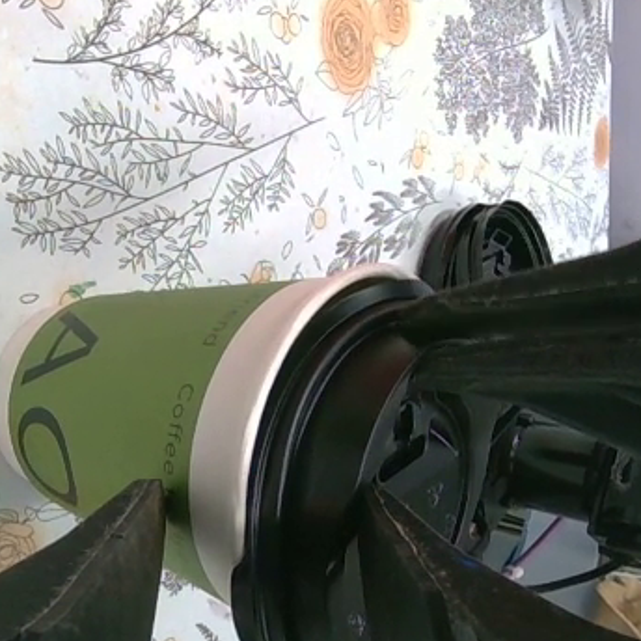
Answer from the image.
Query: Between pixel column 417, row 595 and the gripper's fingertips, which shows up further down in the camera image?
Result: pixel column 417, row 595
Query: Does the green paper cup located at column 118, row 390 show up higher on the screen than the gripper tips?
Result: yes
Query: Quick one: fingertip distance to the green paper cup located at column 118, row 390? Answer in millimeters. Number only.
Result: 41
